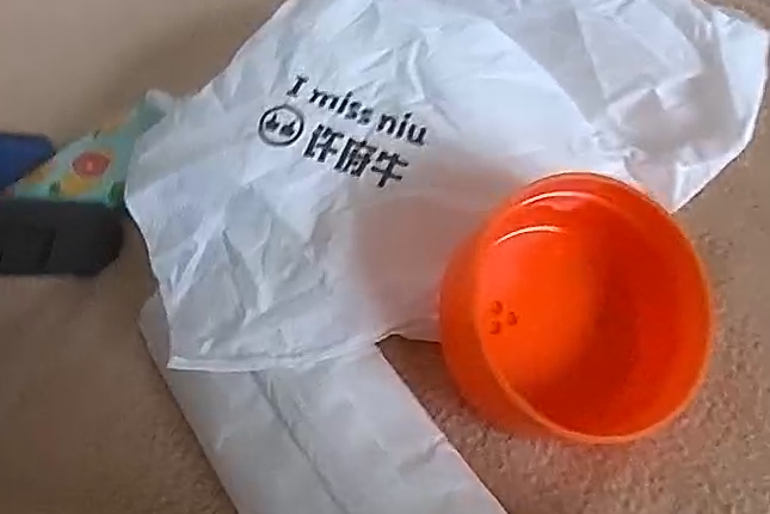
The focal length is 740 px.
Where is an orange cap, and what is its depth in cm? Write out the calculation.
Location: (574, 305)
Edge pixels: (575, 172), (575, 440)
Apparent size = 440 - 172 = 268 px
Actual size ≈ 4.8 cm
Depth = focal length · actual size / apparent size = 740 · 4.8 / 268 = 13.3 cm
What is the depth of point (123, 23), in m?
0.233
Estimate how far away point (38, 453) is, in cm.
14.5
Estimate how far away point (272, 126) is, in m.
0.146
